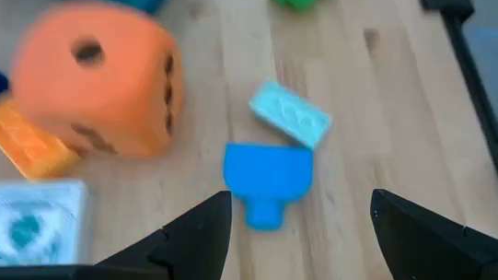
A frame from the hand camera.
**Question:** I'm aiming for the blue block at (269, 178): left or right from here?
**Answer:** left

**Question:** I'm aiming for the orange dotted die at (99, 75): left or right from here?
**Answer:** left

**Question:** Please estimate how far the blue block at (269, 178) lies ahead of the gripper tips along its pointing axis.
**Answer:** around 9.2cm

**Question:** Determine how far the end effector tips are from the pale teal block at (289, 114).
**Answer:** around 14.5cm

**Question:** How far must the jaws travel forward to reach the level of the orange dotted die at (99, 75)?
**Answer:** around 7.7cm

